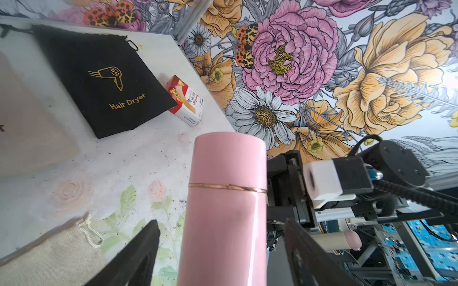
If the gripper moved a little to the right in this view, would it get closer to the beige pouch seen at (x=35, y=143)? Answer: no
If this photo were printed on thin paper and viewed from the back against a light, which side would the black pouch seen at (x=120, y=96) be on, left or right? Answer: right
If the two were slid sideways, each keeping its distance from the camera, until they overlapped in the picture, which of the beige pouch seen at (x=35, y=143) or the black pouch seen at (x=120, y=96) would be partly hidden? Answer: the black pouch
